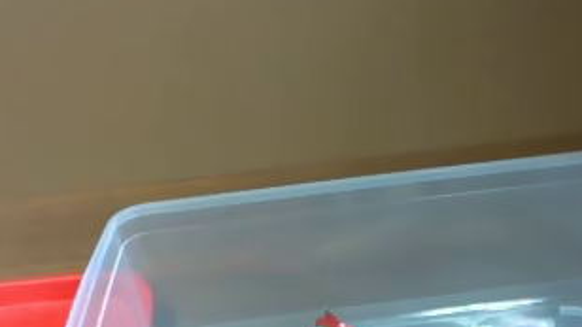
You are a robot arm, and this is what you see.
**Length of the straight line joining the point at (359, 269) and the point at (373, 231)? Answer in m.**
0.027

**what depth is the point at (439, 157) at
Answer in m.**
0.614

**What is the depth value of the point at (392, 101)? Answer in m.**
0.614

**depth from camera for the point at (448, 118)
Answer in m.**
0.626

